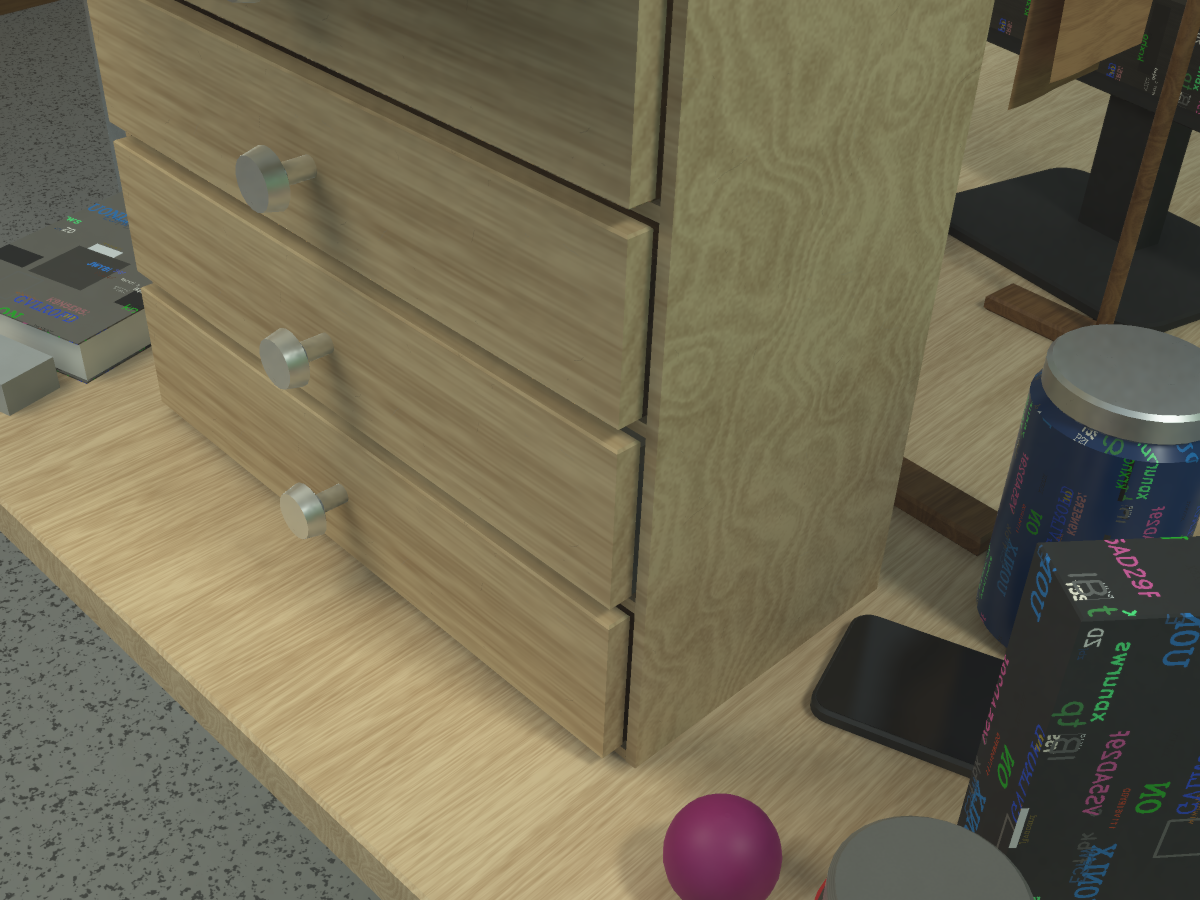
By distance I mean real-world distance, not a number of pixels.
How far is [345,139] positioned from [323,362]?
124 millimetres

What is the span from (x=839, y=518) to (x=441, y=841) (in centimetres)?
22.7

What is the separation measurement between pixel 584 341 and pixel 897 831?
194 millimetres

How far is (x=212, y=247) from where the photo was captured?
662 mm

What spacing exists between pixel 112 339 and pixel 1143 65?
704mm

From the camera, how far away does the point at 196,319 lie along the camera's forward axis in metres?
0.721

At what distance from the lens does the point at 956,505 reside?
2.386 ft

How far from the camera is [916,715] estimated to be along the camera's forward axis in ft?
1.989

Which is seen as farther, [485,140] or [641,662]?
[641,662]

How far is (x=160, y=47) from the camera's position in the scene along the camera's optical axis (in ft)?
2.033

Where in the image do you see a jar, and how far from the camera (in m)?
(1097, 455), 0.568 m

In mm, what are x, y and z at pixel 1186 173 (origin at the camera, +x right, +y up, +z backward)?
(489, 231, -1129)

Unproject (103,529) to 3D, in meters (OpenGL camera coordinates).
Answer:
(-0.259, -0.042, -0.707)

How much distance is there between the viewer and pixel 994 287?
955 mm

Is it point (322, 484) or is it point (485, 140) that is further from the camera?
point (322, 484)

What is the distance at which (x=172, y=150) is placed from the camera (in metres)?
0.652

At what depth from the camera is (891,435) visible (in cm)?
62.1
